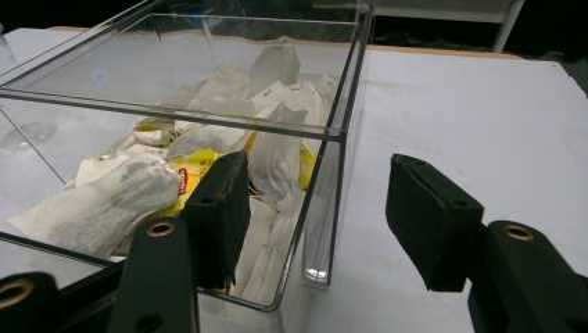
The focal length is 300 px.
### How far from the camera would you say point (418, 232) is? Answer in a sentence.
The depth is 8.1 cm.

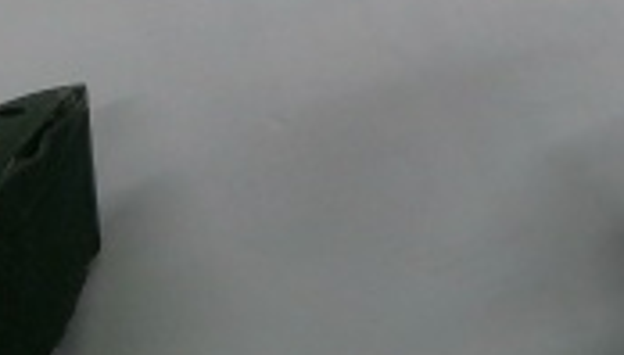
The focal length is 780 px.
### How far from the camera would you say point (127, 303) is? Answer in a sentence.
The depth is 11.1 cm.

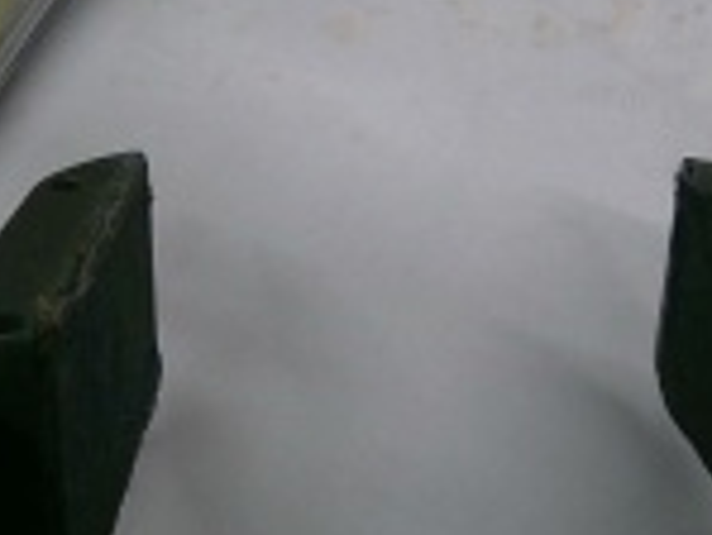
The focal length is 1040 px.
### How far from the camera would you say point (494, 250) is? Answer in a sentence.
The depth is 12.4 cm.

